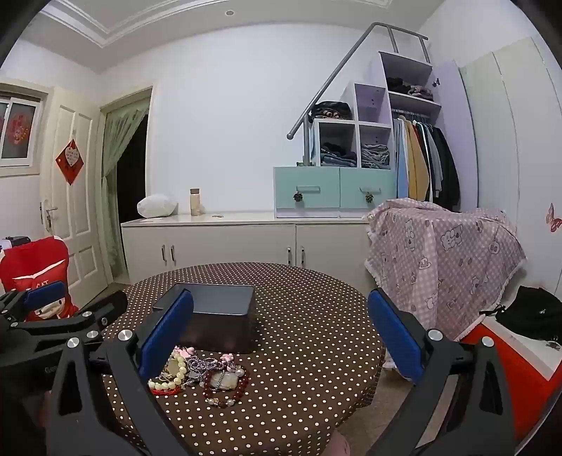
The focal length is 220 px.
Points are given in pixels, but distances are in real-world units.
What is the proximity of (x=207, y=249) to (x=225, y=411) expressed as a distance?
1.053m

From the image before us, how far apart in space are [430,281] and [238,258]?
92.5cm

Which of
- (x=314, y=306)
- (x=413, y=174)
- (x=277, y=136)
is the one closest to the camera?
(x=314, y=306)

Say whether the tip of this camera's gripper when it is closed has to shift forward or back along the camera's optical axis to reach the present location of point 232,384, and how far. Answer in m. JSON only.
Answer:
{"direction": "forward", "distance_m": 0.069}

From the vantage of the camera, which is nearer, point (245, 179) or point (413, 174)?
point (413, 174)

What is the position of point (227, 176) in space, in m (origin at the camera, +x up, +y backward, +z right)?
(0.390, -1.540, -0.390)

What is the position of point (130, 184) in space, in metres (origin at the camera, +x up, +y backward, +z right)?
(0.492, -1.941, -1.640)

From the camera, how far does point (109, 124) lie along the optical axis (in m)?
1.626

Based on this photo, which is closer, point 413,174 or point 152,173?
point 413,174

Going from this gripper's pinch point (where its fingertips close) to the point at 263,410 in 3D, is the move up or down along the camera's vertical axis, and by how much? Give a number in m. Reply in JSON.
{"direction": "down", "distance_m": 0.152}

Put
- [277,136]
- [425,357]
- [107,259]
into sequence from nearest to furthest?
1. [425,357]
2. [277,136]
3. [107,259]

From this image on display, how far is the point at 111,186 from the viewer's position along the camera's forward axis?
6.301 ft

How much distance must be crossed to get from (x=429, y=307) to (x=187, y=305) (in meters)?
0.821

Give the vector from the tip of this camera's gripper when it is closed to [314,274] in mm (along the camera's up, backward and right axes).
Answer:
(-80, -424, 87)

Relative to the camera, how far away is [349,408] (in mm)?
167

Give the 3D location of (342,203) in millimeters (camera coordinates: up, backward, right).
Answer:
(144, -1190, 349)

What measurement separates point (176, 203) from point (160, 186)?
9.09 inches

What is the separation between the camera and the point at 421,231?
0.707m

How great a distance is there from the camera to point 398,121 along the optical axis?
1085 millimetres

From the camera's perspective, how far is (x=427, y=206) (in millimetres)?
1003

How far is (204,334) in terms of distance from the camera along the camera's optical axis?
256mm

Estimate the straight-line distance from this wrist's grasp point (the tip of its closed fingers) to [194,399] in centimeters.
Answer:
18.7

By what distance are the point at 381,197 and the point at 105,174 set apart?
8.457ft

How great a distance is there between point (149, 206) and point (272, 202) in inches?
35.88

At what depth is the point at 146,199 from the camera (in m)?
1.385

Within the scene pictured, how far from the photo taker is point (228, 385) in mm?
196

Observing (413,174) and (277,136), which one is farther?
(277,136)
